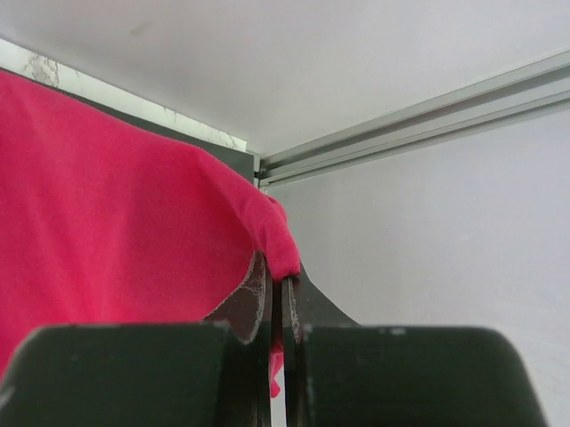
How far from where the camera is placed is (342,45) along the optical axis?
0.790 feet

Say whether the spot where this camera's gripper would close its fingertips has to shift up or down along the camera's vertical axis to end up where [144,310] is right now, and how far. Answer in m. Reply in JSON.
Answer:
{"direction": "down", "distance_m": 0.027}

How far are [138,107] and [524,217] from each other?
12.98 inches

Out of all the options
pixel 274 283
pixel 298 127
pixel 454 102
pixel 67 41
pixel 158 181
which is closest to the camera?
pixel 274 283

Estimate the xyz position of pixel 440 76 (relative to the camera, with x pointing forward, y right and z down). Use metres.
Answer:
(0.267, 0.121, -0.107)

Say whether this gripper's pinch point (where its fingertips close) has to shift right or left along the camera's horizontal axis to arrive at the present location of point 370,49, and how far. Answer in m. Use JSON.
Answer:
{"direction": "right", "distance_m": 0.064}

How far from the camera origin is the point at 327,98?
307mm

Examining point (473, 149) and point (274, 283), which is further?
point (473, 149)

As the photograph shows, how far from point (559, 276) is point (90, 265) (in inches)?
11.63

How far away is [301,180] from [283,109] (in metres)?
0.12

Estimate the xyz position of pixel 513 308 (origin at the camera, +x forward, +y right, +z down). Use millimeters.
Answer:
(251, 167, 68)

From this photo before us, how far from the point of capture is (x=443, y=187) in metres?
0.30

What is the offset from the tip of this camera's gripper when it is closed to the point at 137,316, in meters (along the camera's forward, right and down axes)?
(0.024, -0.071, 0.030)

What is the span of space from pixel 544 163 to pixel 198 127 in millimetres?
303

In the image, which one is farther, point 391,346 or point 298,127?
point 298,127

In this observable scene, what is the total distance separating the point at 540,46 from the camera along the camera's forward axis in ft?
0.76

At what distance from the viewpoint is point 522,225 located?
257 mm

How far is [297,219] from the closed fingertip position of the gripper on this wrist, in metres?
0.27

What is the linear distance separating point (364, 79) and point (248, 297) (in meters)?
0.23

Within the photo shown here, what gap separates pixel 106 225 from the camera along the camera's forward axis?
0.18m

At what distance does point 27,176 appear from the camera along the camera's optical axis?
0.18 metres

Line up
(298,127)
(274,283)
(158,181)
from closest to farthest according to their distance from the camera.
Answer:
(274,283), (158,181), (298,127)

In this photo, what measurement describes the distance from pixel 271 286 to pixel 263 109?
255mm

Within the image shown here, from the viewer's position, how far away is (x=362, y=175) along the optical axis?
0.36 meters

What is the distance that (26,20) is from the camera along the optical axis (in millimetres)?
231

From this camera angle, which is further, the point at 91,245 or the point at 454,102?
the point at 454,102

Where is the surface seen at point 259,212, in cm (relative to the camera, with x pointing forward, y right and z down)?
(14.0, -1.0, -0.1)
